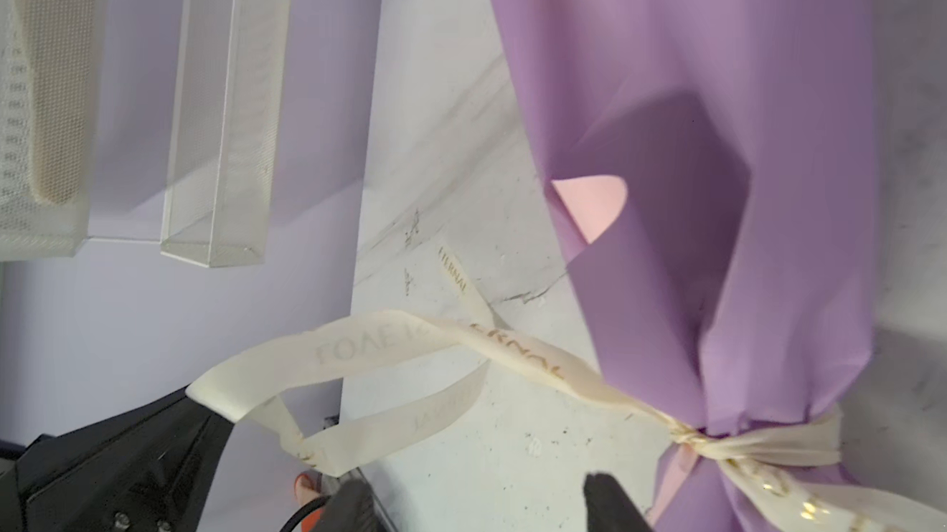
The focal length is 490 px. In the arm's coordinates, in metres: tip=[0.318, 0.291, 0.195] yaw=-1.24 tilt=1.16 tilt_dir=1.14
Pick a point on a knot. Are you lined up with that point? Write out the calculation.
Knot: pixel (690, 438)
Spot straight below the gripper: (797, 431)
Offset right in the image ~ -0.027 m
Offset up in the image ~ -0.005 m
Image right, in the arm's axes = (cos(yaw), sin(yaw)) = (cos(-1.24), sin(-1.24)) = (0.325, -0.946)
Image up, in the arm's axes = (-sin(yaw), cos(yaw)) = (0.946, 0.325)
Move = offset right * image right + offset up * image up = -0.027 * (0.325, -0.946) + (-0.005) * (0.946, 0.325) = (-0.014, 0.024) m
Target = tip + move = (0.318, 0.291) + (-0.014, 0.024) = (0.304, 0.315) m
Length of the move = sqrt((-0.014)**2 + 0.024**2) = 0.028 m
Lined up (within 0.02 m)? 0.028 >= 0.02, so no
